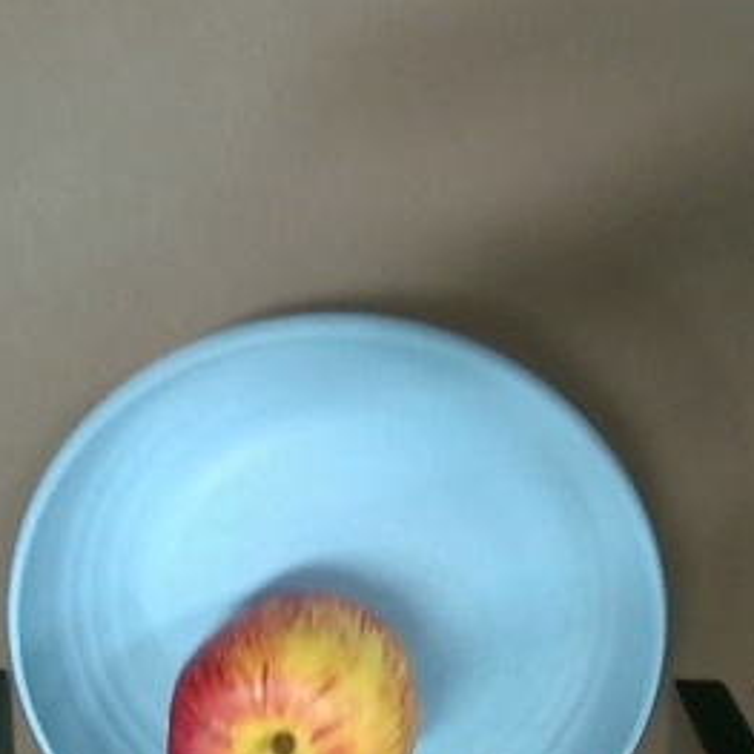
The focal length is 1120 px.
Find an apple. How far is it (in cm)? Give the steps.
Position in the image: (293, 712)
Opposite edges: (170, 729), (417, 729)
Size in the image = 417 - 170 = 247 px
True size ~ 6.9 cm
Depth = focal length * true size / size in the image = 1120 * 6.9 / 247 = 31.3 cm
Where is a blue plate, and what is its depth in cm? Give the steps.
Position in the image: (382, 463)
Opposite edges: (10, 617), (663, 617)
Size in the image = 663 - 10 = 653 px
True size ~ 19.8 cm
Depth = focal length * true size / size in the image = 1120 * 19.8 / 653 = 34.0 cm
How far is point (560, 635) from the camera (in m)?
0.354
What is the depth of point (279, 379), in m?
0.335
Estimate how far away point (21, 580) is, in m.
0.332
